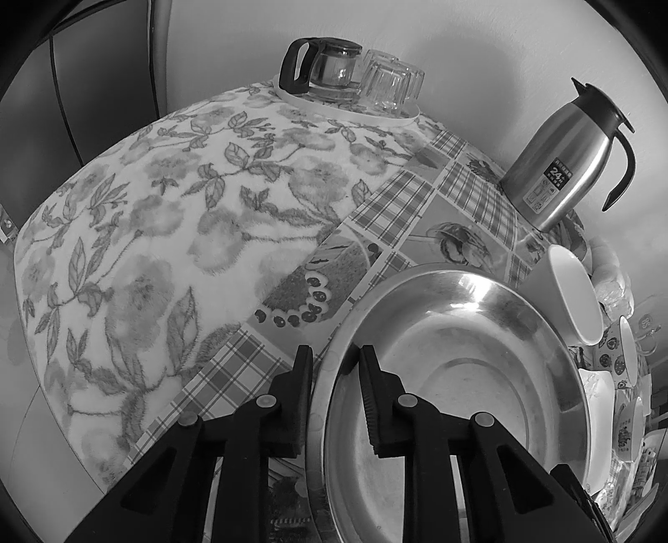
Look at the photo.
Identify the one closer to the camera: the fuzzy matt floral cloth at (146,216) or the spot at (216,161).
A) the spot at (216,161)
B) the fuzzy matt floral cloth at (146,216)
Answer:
B
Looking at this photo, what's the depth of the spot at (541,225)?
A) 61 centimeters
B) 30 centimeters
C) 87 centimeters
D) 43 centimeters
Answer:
B
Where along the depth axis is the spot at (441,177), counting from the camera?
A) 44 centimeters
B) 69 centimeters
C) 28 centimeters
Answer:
C
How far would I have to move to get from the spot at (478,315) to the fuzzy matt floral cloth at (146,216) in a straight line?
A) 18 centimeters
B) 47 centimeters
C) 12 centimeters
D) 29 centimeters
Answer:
D
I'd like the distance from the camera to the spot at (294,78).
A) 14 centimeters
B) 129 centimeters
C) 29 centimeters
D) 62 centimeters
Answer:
C
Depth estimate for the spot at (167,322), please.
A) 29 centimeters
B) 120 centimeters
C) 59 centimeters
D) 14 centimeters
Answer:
D
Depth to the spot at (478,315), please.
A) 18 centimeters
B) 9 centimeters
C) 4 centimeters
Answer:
A
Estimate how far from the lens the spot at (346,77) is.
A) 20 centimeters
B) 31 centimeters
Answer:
B
